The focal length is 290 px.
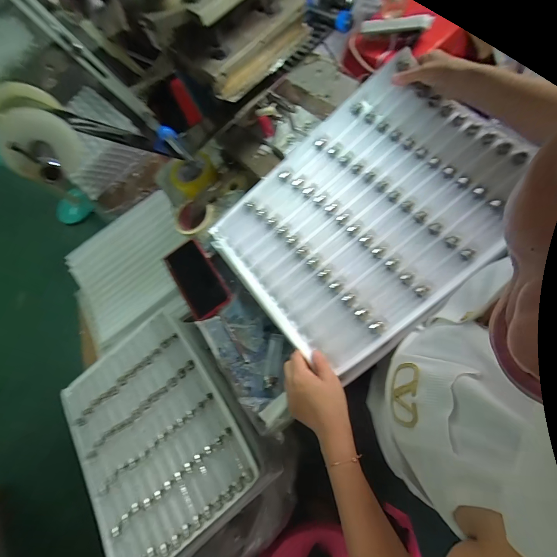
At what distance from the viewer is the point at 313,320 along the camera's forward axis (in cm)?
44.4

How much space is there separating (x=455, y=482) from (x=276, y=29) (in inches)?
21.60

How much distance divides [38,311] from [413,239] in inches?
60.71

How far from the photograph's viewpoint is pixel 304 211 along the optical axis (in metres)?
0.500

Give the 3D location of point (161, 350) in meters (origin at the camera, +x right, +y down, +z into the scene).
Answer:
(-0.290, 0.179, 0.720)

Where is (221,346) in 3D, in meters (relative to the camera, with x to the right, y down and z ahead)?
(-0.102, 0.120, 0.514)

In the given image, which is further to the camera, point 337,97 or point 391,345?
point 337,97

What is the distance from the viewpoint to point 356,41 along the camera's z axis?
88.4 cm

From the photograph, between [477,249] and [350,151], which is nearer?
[477,249]

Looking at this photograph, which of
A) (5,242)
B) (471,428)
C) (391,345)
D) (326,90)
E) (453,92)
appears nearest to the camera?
(471,428)

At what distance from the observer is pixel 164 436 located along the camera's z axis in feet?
2.098

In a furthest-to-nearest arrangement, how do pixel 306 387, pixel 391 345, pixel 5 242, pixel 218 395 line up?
pixel 5 242 > pixel 218 395 > pixel 391 345 > pixel 306 387

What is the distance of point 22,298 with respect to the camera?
4.135 ft

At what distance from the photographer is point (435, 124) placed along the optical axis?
0.485 metres

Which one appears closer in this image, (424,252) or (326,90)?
(424,252)

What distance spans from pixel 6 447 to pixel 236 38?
5.480ft

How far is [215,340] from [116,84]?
45.2cm

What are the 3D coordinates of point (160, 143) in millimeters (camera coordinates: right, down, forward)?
(-194, -222, 478)

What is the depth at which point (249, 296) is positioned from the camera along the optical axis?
52.2 cm

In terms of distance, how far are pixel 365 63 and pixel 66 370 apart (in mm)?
1705

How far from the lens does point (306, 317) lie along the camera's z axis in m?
0.447

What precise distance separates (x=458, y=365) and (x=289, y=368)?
220mm

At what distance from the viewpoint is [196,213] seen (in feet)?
2.241
